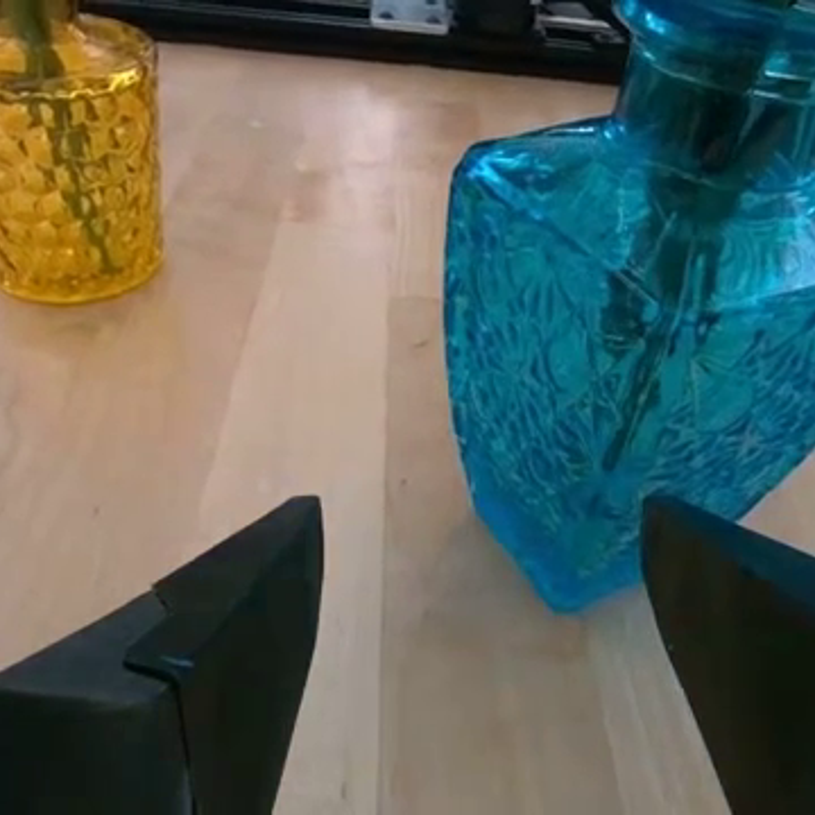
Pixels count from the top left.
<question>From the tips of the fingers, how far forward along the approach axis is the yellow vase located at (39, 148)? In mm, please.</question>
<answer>134</answer>
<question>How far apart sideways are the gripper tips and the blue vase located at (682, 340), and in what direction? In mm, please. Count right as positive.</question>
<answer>27</answer>
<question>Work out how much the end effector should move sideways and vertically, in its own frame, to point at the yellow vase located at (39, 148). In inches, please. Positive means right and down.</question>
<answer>[-4.9, -2.2]</answer>
